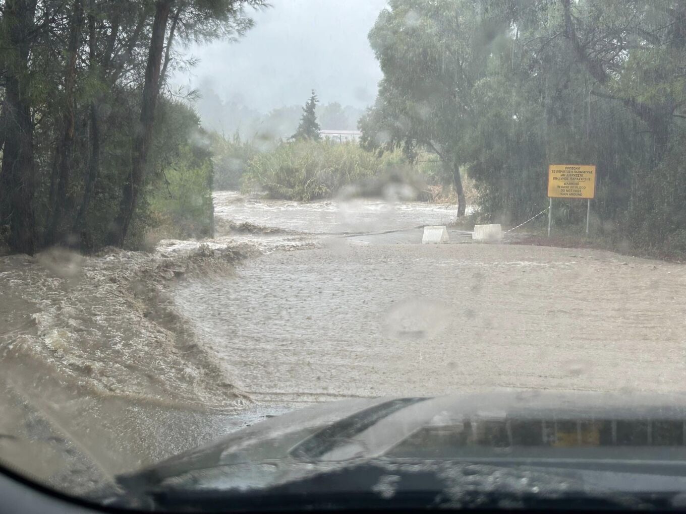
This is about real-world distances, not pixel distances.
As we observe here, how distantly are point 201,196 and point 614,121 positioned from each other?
13305 millimetres

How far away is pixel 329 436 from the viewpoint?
129 inches

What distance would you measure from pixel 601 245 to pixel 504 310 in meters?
11.0

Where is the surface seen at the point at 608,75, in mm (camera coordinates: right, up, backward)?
(7675, 5250, -22219)

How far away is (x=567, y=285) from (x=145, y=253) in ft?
28.4

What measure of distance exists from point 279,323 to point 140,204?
26.2ft

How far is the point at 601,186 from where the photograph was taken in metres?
24.3

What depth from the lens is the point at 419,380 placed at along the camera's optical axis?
733 centimetres

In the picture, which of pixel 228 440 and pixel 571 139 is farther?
pixel 571 139

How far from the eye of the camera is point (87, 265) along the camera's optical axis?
44.3ft

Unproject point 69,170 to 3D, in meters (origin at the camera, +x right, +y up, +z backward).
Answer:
(-5.04, 1.60, -14.12)

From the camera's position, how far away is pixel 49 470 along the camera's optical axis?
4418mm

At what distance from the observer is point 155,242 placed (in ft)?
63.4

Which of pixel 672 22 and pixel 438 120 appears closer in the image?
pixel 672 22

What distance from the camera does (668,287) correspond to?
12.6 metres

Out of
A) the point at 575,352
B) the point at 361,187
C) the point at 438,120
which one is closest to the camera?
the point at 575,352

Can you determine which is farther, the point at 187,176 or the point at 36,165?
the point at 187,176

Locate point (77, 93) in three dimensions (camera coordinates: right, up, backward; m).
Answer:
(-4.08, 2.51, -11.79)

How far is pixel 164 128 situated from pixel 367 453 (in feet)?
48.5

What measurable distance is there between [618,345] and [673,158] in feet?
40.4

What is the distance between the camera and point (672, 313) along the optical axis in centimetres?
1026

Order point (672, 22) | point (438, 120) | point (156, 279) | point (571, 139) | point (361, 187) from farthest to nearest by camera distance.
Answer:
point (361, 187) → point (438, 120) → point (571, 139) → point (672, 22) → point (156, 279)

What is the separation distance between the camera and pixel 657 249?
1844 centimetres
